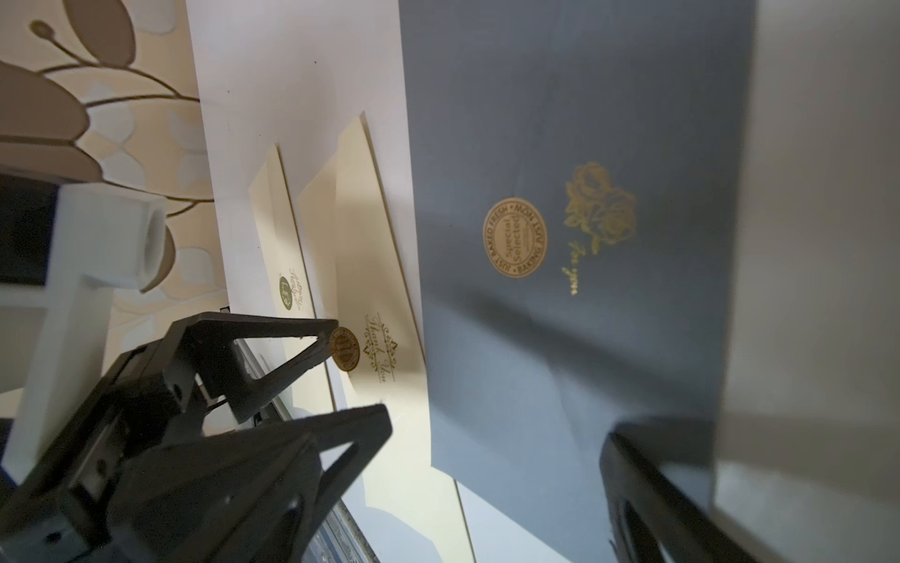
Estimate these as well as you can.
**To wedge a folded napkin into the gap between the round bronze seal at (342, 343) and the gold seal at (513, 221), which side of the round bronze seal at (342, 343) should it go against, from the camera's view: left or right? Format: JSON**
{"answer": "right"}

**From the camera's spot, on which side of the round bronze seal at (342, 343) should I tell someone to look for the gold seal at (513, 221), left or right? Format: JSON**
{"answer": "right"}

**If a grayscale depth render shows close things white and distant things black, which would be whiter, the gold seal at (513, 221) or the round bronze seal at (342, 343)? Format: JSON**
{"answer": "the gold seal"}

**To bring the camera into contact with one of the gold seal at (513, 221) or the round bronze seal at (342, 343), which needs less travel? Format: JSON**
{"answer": "the gold seal"}

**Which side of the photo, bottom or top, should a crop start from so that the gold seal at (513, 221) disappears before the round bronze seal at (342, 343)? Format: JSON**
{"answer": "top"}

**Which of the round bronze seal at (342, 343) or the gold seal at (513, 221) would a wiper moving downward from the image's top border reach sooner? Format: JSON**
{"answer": "the gold seal"}

